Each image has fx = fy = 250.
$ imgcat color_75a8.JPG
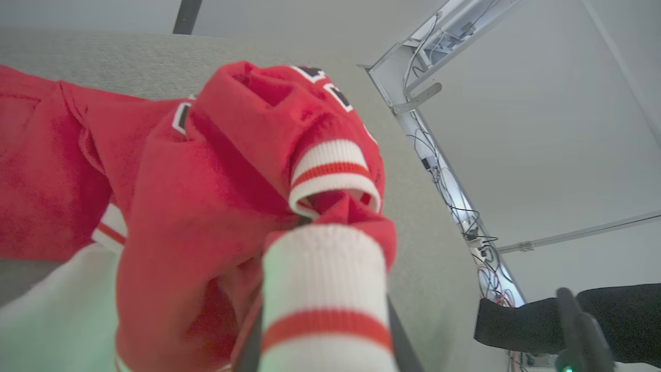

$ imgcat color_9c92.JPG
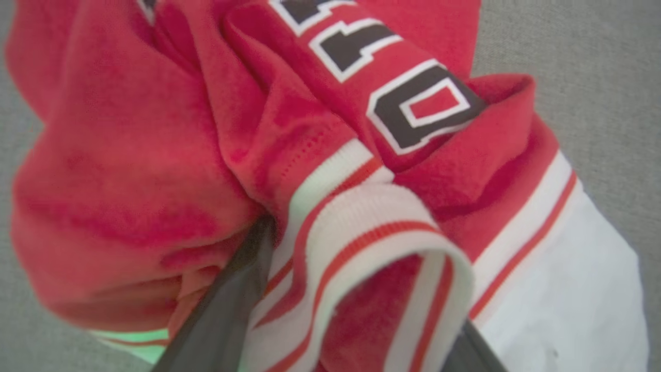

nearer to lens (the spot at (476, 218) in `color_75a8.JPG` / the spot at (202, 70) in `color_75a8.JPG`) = The spot at (202, 70) in `color_75a8.JPG`.
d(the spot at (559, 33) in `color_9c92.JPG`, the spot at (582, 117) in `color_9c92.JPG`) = 4.8 cm.
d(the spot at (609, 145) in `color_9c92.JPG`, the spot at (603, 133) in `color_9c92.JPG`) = 0.7 cm.
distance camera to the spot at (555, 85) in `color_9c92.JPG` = 12.5 cm.
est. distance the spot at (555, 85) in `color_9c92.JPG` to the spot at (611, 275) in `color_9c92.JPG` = 9.2 cm.
